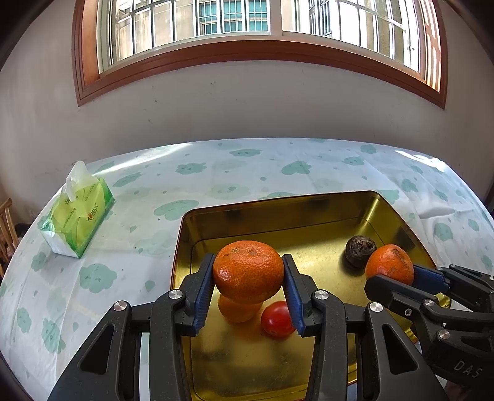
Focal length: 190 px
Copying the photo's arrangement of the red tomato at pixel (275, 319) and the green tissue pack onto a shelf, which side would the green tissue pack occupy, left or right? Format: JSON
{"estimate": "left"}

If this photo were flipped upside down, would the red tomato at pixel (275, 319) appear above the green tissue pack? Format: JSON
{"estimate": "yes"}

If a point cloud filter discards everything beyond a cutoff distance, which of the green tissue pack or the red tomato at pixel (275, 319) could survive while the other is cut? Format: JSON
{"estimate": "the red tomato"}

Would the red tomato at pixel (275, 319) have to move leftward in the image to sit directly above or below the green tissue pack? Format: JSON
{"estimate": "yes"}

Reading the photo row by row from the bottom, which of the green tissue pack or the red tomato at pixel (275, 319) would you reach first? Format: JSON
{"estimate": "the red tomato"}

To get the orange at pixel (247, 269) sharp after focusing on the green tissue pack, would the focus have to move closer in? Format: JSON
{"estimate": "yes"}

